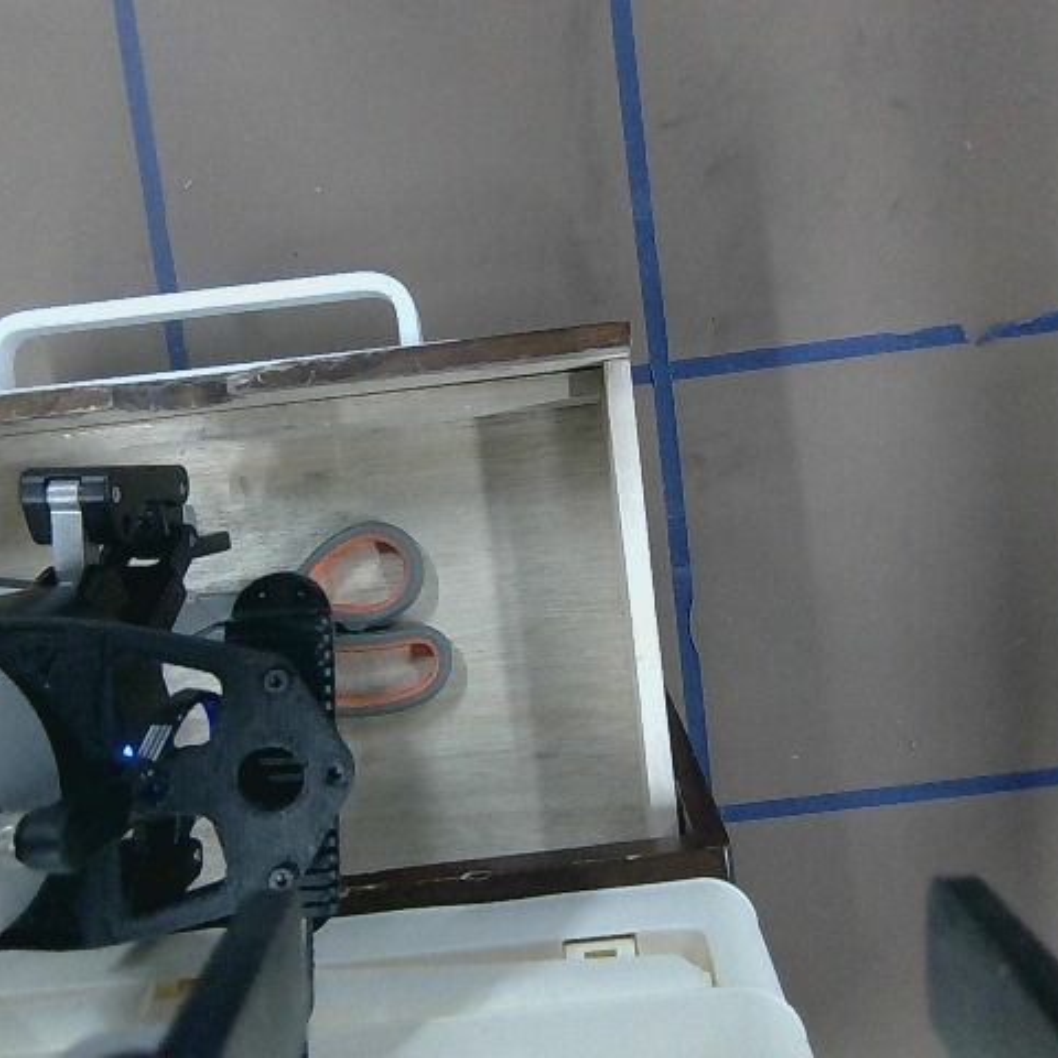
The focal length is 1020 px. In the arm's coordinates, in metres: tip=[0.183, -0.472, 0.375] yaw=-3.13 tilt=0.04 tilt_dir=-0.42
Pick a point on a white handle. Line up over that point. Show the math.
White handle: at (14, 329)
Where the gripper would land: (583, 621)
Offset right in the image ≈ -0.217 m
Offset up in the image ≈ 0.121 m
Image right, in the arm's axes = (cos(yaw), sin(yaw)) = (cos(-3.13), sin(-3.13)) = (-1.000, -0.012)
Image up, in the arm's axes = (-sin(yaw), cos(yaw)) = (0.012, -1.000)
Move = offset right * image right + offset up * image up = -0.217 * (-1.000, -0.012) + 0.121 * (0.012, -1.000) = (0.218, -0.118) m
New position = tip + move = (0.183, -0.472) + (0.218, -0.118) = (0.401, -0.590) m
Length of the move = sqrt(0.218^2 + (-0.118)^2) = 0.248 m
Lined up before the move (within 0.02 m)? 0.248 >= 0.02, so no
